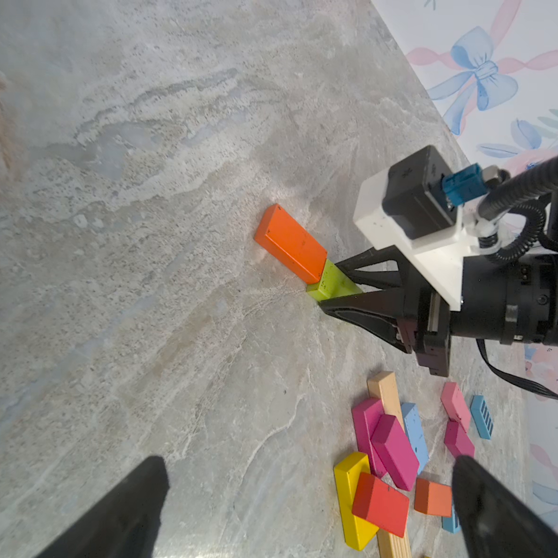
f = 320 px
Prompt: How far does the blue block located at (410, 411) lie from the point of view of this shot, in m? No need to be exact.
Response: 0.33 metres from the camera.

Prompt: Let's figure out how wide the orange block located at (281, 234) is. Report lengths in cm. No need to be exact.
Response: I'd say 3 centimetres.

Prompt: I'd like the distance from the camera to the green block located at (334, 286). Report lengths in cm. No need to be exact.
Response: Close to 27 centimetres.

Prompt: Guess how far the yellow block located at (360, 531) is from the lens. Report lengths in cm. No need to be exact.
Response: Somewhere near 25 centimetres.

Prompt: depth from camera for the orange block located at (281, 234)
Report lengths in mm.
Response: I'd say 235 millimetres.

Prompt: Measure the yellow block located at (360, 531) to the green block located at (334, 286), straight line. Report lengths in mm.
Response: ~185 millimetres

